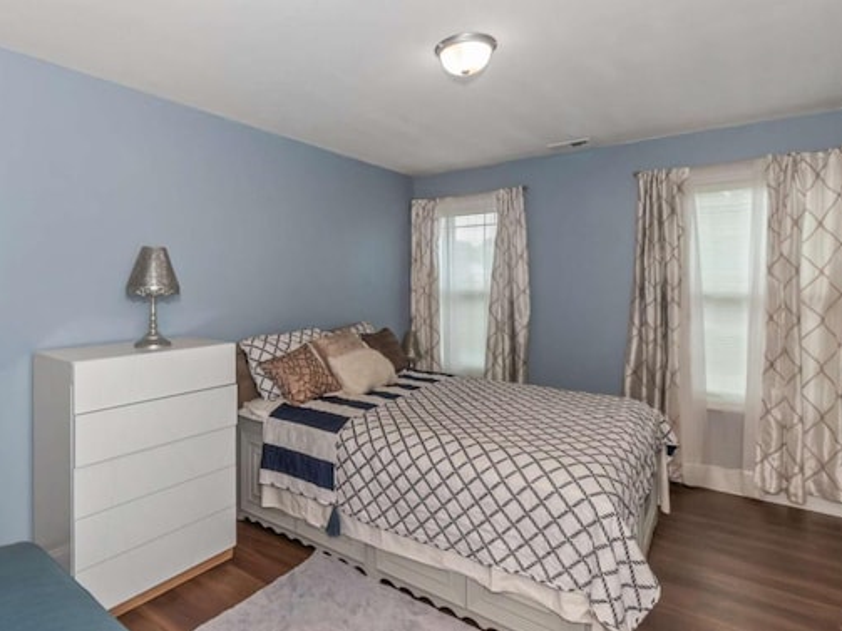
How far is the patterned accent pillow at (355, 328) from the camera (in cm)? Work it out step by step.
Edge pixels: (334, 331), (372, 324)
True span ≈ 30.6 cm
Span in pixels = √((372 - 334)² + (331 - 324)²) = 39 px
Focal length ≈ 470 px
Depth = focal length · true span / span in pixels = 470 · 30.6 / 39 = 368.8 cm
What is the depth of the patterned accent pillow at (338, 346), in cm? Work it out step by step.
Edge pixels: (315, 350), (359, 335)
True span ≈ 31.4 cm
Span in pixels = √((359 - 315)² + (350 - 335)²) = 46 px
Depth = focal length · true span / span in pixels = 470 · 31.4 / 46 = 320.8 cm
